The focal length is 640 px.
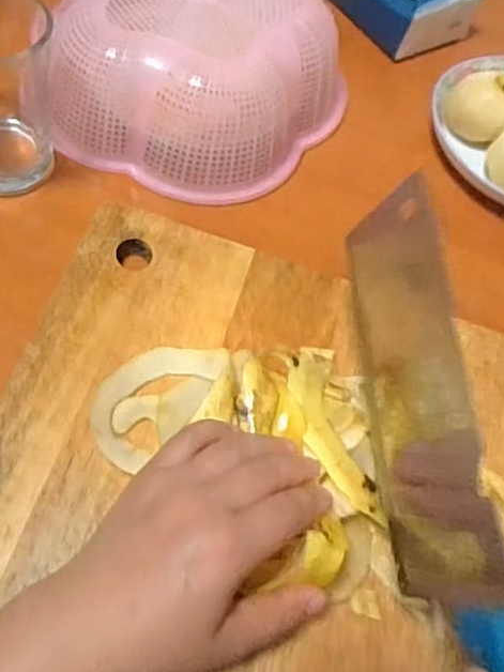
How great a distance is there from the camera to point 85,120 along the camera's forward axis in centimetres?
45.1

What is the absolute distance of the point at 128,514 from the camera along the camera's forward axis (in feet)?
0.998

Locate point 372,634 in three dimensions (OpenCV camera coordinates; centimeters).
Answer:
(5.4, 14.1, 36.2)

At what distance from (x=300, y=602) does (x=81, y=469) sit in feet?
0.411

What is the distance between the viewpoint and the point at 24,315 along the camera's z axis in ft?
1.355

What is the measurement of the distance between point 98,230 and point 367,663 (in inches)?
10.90

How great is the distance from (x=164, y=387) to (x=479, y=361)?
20.1 cm

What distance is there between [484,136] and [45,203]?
13.80 inches

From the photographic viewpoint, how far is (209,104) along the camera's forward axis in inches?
16.77

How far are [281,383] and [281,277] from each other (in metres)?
0.084

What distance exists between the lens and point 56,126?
456mm

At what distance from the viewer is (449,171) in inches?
20.82

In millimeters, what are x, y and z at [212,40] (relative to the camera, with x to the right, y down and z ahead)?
(-28, -211, 432)

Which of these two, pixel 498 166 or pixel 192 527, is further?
pixel 498 166

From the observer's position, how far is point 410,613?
1.209ft

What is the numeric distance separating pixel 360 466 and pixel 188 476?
0.109m

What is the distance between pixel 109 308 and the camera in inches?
15.81

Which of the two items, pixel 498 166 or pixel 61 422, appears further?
pixel 498 166

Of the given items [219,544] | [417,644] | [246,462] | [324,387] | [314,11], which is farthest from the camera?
[314,11]

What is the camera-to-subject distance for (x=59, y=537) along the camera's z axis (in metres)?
0.341

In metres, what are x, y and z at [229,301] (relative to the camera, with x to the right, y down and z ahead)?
(-0.017, -0.024, 0.423)

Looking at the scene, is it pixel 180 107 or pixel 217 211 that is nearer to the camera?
pixel 180 107

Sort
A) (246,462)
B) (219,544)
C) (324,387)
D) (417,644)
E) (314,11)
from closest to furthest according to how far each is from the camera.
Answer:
(219,544) < (246,462) < (417,644) < (324,387) < (314,11)
